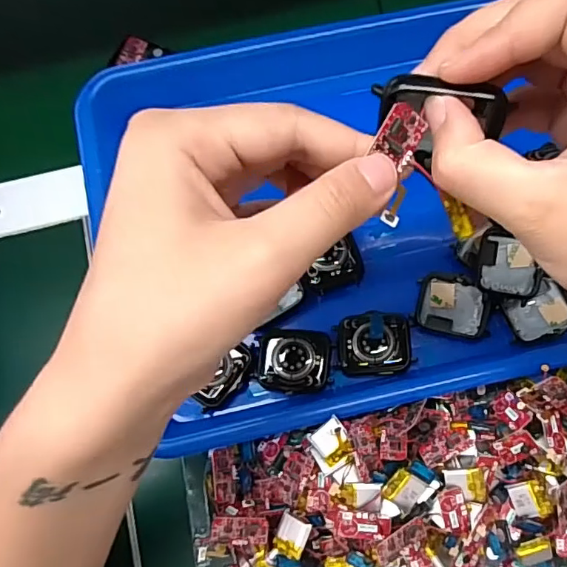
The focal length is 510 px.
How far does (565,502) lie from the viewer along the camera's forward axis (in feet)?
0.788

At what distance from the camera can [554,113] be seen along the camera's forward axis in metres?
0.190

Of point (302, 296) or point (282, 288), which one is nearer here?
point (282, 288)

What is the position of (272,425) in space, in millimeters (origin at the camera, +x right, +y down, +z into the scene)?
(-6, 85, 300)

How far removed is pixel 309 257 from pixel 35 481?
0.111 meters

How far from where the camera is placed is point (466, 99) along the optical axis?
0.552 ft

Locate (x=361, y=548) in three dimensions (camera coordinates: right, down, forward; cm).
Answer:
(4.1, 14.1, 25.3)

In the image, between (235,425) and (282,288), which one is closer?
(282,288)

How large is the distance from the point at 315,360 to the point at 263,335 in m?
0.035

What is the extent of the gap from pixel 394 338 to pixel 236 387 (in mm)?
96

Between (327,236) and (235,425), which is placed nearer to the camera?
(327,236)

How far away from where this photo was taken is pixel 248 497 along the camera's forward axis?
28.6 cm

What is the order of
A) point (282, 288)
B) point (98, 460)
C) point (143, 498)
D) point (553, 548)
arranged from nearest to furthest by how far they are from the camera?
point (282, 288) → point (98, 460) → point (553, 548) → point (143, 498)

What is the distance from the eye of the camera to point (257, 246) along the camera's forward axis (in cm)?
14.3

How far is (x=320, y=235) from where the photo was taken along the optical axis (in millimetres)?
149

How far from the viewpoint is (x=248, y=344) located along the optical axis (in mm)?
308

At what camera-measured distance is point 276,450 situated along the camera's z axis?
29.5cm

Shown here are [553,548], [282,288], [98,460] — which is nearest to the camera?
[282,288]

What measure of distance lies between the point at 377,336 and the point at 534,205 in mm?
150

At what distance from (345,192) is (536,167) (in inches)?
2.36

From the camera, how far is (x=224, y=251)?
142 mm

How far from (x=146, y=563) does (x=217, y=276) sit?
24.8 cm

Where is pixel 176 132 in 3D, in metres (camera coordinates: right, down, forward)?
(-0.028, -0.040, 0.154)
